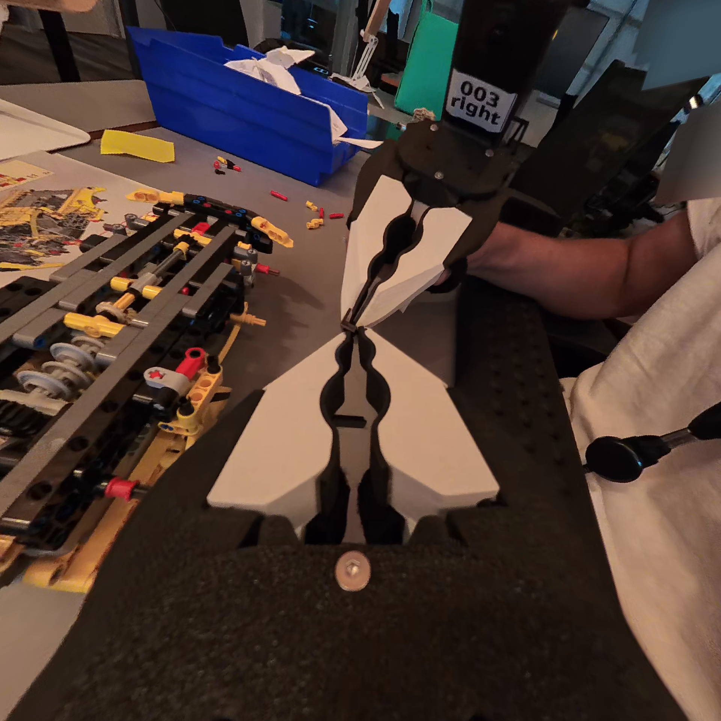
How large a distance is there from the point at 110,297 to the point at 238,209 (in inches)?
4.78

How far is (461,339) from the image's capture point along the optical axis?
298mm

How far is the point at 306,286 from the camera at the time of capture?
302mm

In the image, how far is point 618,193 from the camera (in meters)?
2.838

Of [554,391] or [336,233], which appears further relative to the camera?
[336,233]

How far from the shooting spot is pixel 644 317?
10.91 inches

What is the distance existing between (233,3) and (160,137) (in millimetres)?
1238

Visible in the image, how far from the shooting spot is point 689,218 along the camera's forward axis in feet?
0.937

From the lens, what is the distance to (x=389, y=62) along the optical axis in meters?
2.786

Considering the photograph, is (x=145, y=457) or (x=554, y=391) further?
(x=554, y=391)

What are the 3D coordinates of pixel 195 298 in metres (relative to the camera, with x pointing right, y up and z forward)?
(-0.091, 0.034, 0.167)

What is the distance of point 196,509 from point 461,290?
1.180ft

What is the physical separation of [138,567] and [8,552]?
84 mm

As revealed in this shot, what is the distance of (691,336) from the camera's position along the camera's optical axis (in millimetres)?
237

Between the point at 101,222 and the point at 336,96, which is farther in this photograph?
the point at 336,96

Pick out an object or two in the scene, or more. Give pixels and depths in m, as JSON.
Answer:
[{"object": "short black bar", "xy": [350, 420], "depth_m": 0.209}, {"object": "blue bin", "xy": [242, 113], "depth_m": 0.418}]

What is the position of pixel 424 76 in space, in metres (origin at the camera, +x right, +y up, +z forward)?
(0.230, 1.013, 1.078)

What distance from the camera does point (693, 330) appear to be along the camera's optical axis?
0.779 ft
